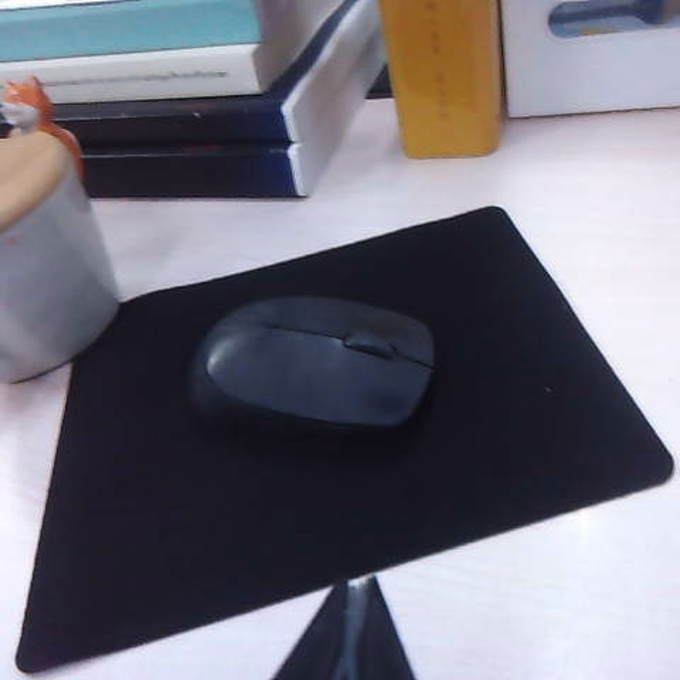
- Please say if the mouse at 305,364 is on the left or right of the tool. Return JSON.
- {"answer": "left"}
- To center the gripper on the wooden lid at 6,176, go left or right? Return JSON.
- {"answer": "left"}
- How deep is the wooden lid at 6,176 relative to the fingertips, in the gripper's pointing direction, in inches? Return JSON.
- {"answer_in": 7.7}
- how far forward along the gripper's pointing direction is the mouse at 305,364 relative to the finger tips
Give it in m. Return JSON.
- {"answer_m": 0.133}
